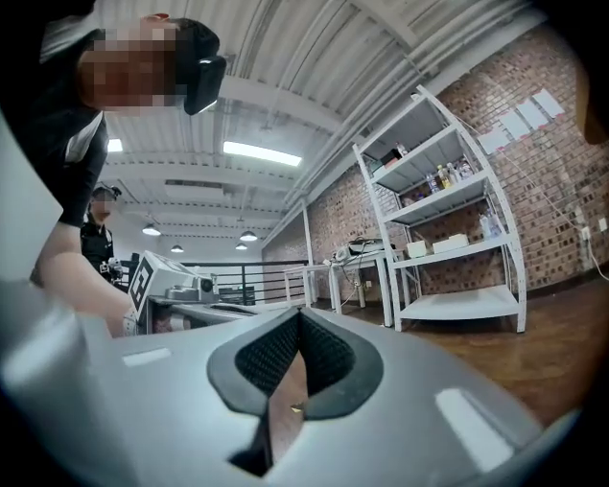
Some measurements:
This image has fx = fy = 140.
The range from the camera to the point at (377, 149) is 129.4 centimetres.
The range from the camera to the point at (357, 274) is 198.3 centimetres.
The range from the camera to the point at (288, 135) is 197.5 centimetres.
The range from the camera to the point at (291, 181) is 308.3 centimetres.
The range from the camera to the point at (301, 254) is 353.2 centimetres.
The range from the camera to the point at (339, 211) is 242.1 centimetres.
